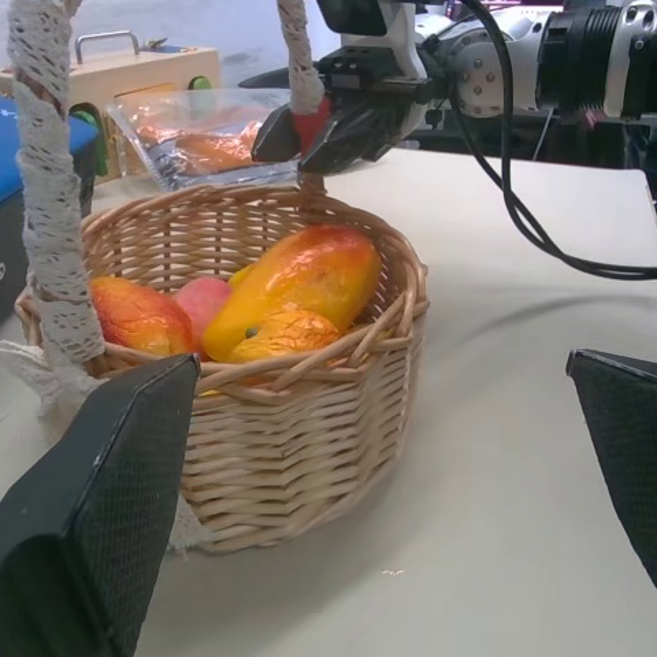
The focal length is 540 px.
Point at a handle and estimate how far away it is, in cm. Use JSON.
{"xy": [133, 37], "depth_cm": 68.6}
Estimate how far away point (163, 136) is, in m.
0.617
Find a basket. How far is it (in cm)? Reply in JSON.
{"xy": [293, 434], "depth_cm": 20.6}
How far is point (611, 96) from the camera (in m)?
0.308
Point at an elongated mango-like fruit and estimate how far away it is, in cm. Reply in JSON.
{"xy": [320, 270], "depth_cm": 27.6}
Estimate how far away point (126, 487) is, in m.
0.068
